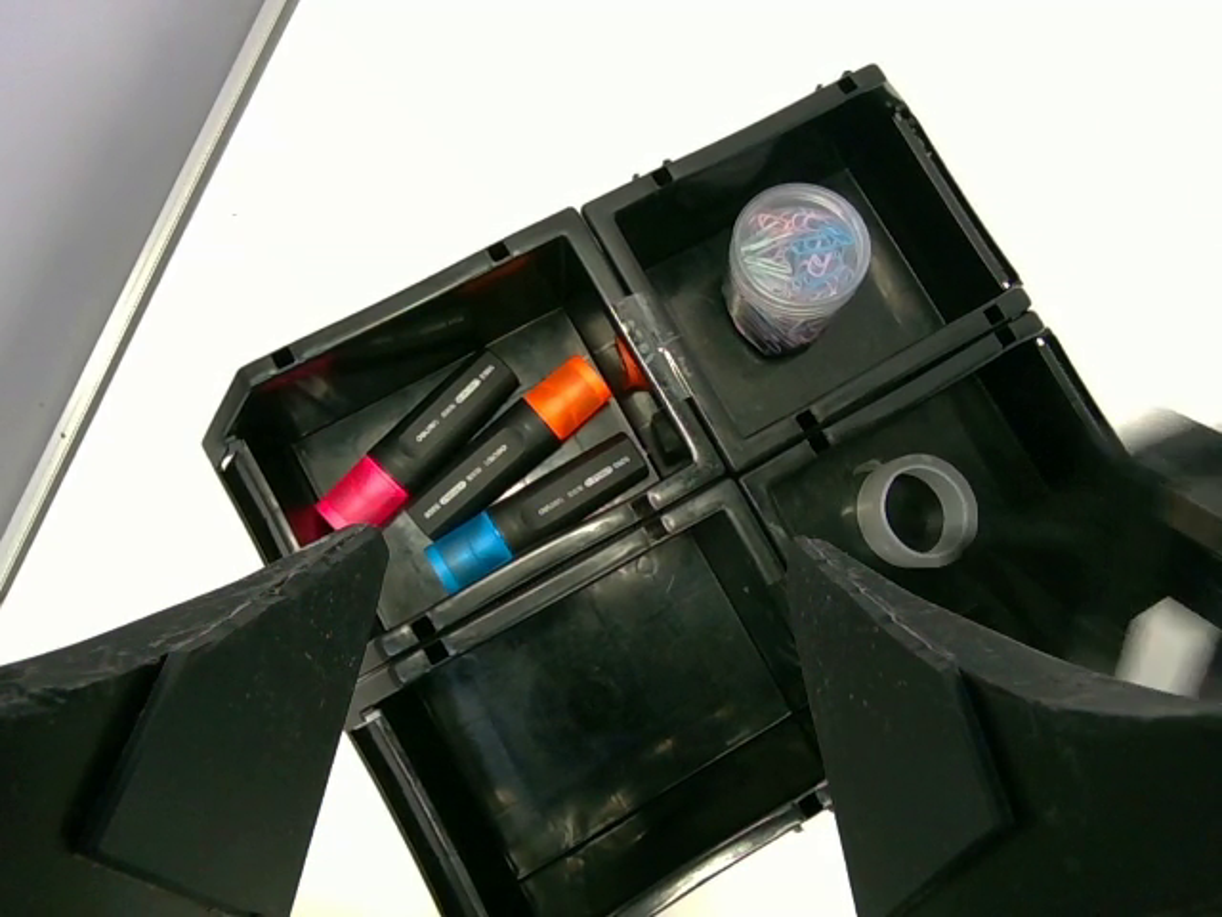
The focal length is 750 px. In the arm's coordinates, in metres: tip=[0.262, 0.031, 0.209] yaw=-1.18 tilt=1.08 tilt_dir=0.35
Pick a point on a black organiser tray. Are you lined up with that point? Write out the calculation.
Black organiser tray: at (936, 291)
Where the gripper would land, going straight down: (567, 576)
Error right in the picture ≈ 0.181 m
Error up in the picture ≈ 0.145 m
Picture right, in the arm's axes = (cos(yaw), sin(yaw)) = (cos(-1.18), sin(-1.18)) = (0.381, -0.925)
Picture up, in the arm's axes = (-sin(yaw), cos(yaw)) = (0.925, 0.381)
Move = error right · picture right + error up · picture up = 0.181 · (0.381, -0.925) + 0.145 · (0.925, 0.381) = (0.203, -0.112) m
Target = tip + move = (0.262, 0.031) + (0.203, -0.112) = (0.465, -0.081) m
Distance to move = √(0.203² + (-0.112)²) = 0.232 m
Lined up (within 0.02 m)? 0.232 ≥ 0.02, so no
